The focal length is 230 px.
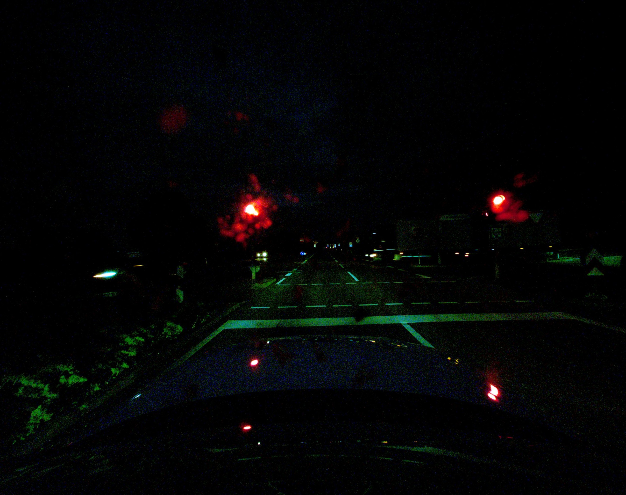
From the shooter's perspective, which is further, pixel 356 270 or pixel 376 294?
pixel 356 270

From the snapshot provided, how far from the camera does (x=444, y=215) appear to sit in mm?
17564

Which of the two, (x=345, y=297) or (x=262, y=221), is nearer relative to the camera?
(x=345, y=297)

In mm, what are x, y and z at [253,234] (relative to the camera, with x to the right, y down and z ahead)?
(-2987, -526, 10901)

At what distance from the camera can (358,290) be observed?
8209 millimetres

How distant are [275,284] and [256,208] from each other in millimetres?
3683

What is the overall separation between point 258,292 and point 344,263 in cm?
1429

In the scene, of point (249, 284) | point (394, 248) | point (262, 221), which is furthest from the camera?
point (394, 248)

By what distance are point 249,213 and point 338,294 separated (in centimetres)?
561

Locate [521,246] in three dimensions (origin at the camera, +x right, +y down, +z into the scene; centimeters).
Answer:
(1969, 0, 2262)

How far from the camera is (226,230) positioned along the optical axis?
35.9 metres

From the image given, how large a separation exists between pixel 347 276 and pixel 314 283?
2.72 metres

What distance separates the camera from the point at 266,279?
10.7 m

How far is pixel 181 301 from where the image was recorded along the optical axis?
4542mm

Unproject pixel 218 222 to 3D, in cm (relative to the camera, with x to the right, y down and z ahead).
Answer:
(-1491, -358, 3531)

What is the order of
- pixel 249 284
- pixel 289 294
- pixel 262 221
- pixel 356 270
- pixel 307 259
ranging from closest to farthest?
1. pixel 289 294
2. pixel 249 284
3. pixel 262 221
4. pixel 356 270
5. pixel 307 259

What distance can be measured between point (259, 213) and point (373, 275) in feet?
21.6

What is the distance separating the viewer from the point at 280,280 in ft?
36.9

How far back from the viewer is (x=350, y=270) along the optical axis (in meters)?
15.7

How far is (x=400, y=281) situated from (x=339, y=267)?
815cm

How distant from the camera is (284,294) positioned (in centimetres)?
780

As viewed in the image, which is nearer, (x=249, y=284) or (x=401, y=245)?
(x=249, y=284)

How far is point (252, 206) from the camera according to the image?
10.6 metres
